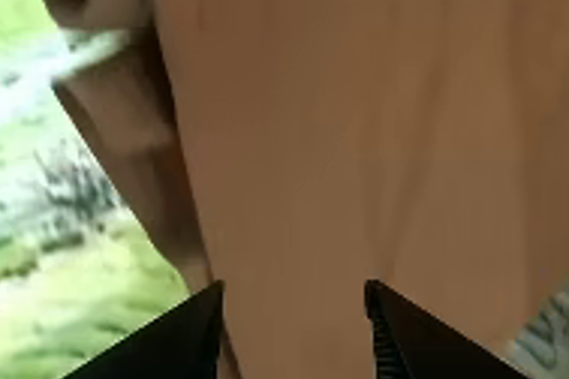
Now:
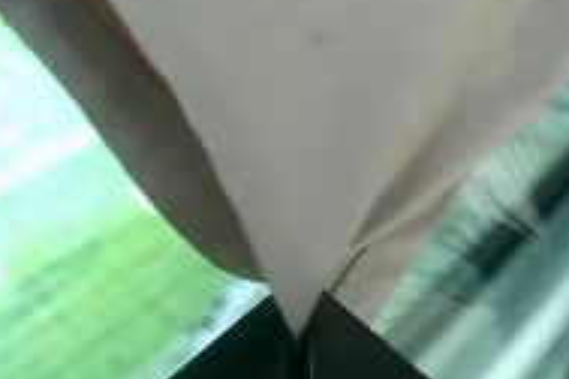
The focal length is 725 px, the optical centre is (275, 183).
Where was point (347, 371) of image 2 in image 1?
on the gripper
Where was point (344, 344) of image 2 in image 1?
on the gripper
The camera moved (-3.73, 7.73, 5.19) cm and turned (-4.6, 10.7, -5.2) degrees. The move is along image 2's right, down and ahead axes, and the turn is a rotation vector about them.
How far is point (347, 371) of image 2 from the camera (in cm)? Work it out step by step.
Same point in image 1: it moves with the camera, so can't triangulate
Depth ≈ 11.8 cm
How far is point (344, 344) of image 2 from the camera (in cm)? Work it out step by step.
Same point in image 1: it moves with the camera, so can't triangulate
Depth ≈ 12.8 cm
